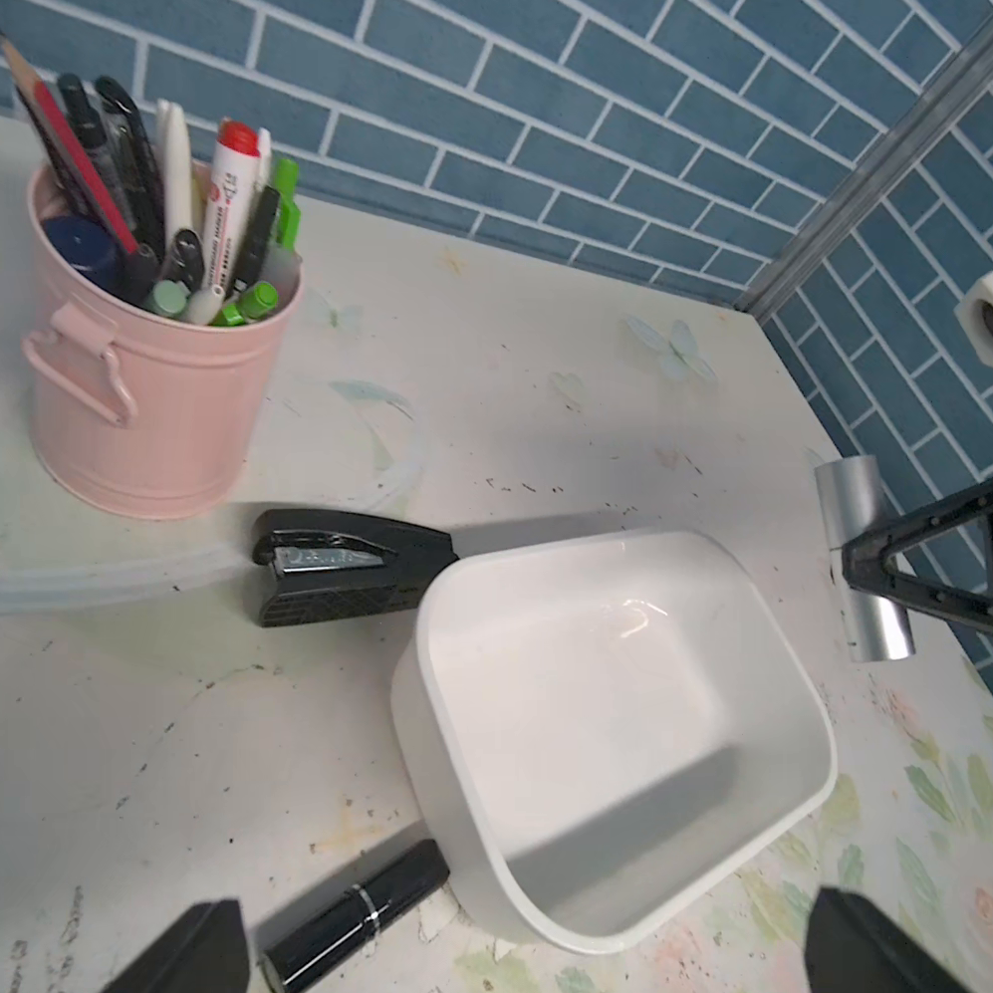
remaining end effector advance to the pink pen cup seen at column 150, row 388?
About 7.3 inches.
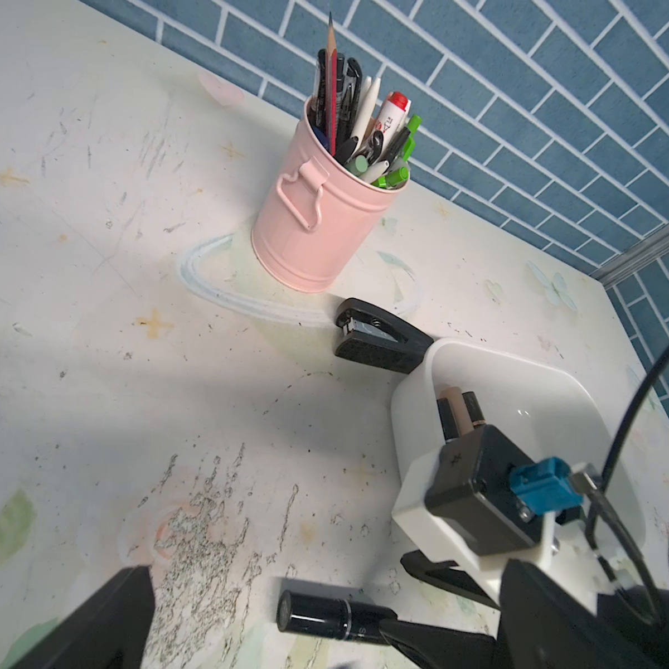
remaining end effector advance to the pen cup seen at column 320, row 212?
About 9.1 inches.
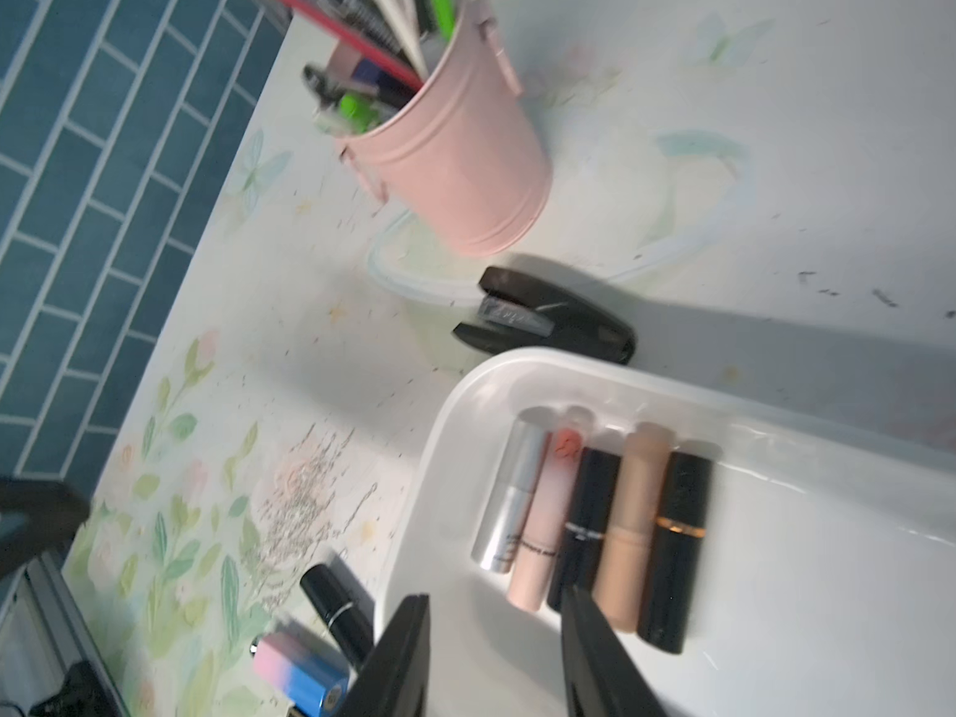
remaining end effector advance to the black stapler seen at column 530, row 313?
About 6.6 inches.
